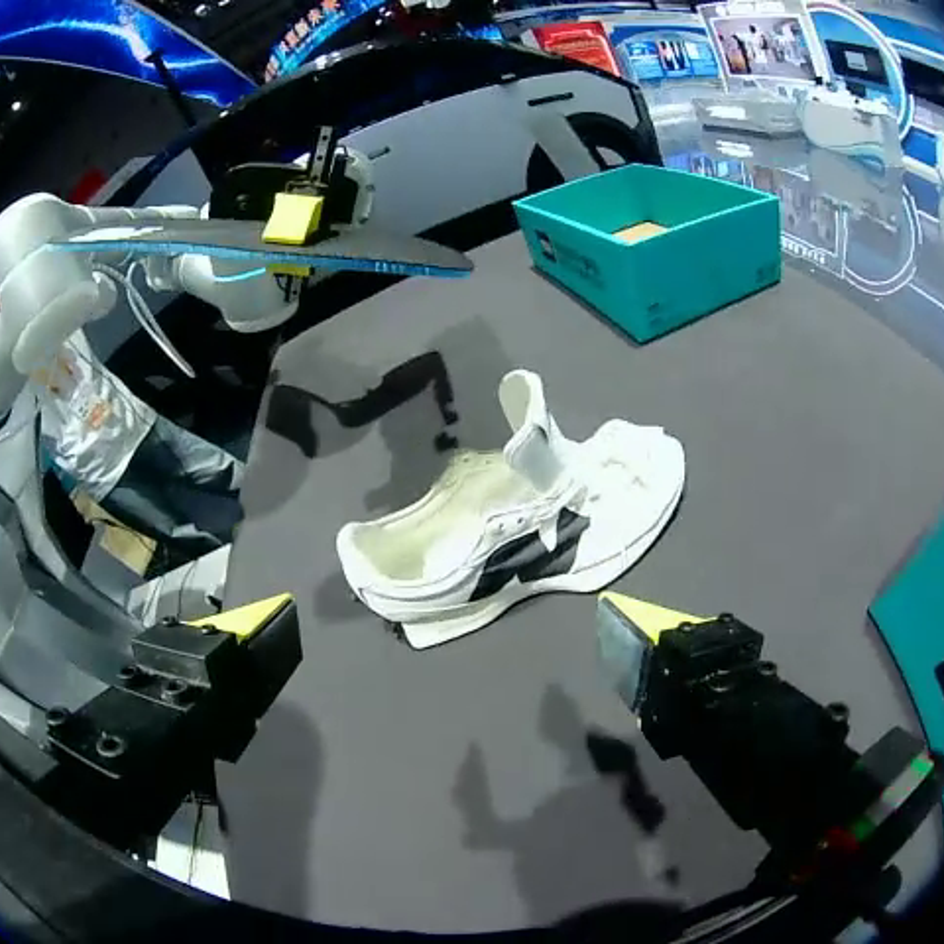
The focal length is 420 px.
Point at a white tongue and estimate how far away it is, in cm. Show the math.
Position in the image: (531, 457)
Edges: (523, 371), (538, 488)
Size in pixels = √((538 - 523)² + (488 - 371)²) = 118 px
Physical size ≈ 7.3 cm
Distance from the camera = focal length × physical size / size in pixels = 420 × 7.3 / 118 = 26.0 cm
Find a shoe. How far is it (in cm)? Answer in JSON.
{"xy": [549, 512], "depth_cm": 27.0}
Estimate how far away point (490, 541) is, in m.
0.26
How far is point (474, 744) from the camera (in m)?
0.26
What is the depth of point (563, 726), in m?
0.24
